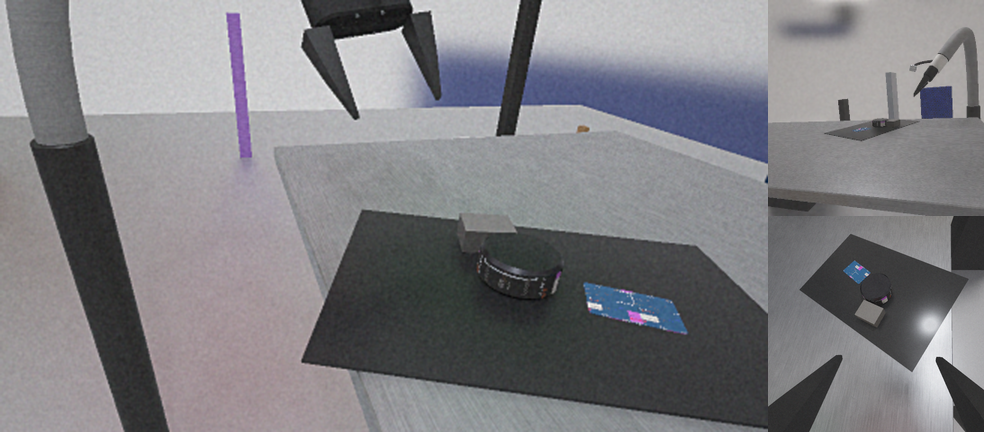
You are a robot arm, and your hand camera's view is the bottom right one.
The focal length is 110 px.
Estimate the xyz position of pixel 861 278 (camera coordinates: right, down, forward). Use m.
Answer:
(-0.042, -0.144, 0.359)

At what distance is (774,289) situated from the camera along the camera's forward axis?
1.470ft

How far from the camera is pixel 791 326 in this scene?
0.37m

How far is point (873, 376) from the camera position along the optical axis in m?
0.27

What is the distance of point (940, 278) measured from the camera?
0.29 metres

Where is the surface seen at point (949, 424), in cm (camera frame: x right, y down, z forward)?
(14.4, 19.4, 20.1)

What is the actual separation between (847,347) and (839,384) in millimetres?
89

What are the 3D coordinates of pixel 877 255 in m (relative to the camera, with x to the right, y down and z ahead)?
(0.009, -0.228, 0.373)

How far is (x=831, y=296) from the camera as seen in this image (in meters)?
0.37

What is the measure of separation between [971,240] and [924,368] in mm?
1302

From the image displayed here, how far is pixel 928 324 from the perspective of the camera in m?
0.26

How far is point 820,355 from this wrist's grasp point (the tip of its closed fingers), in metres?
0.26

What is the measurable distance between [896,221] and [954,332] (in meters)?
1.06

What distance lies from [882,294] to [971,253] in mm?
1332

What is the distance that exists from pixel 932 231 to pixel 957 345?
1.02 meters

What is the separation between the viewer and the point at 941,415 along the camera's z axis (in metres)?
0.21

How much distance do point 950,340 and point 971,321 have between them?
1.11m

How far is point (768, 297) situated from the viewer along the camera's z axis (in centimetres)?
44.1

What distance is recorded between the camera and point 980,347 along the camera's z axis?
0.94 metres
